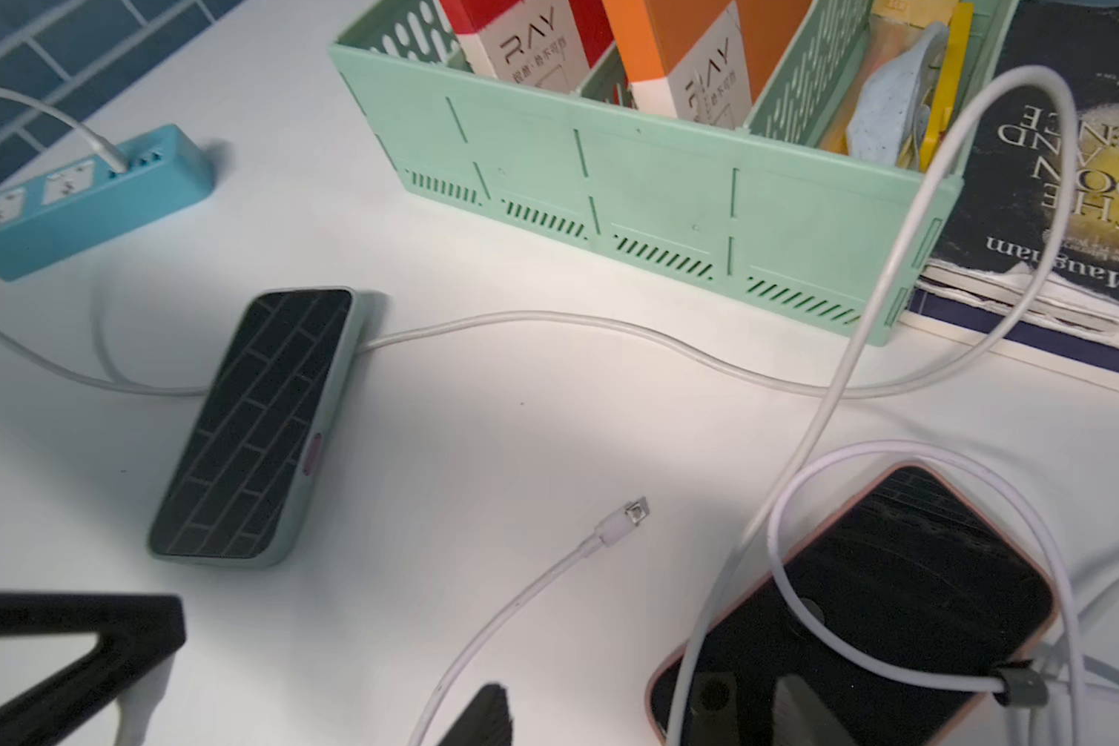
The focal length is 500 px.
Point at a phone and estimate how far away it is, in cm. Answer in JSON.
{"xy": [239, 489], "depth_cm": 24.8}
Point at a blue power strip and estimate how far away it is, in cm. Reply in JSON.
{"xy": [55, 215], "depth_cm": 34.9}
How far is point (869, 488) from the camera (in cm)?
21.4
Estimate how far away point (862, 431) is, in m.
0.234
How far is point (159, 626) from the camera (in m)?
0.133
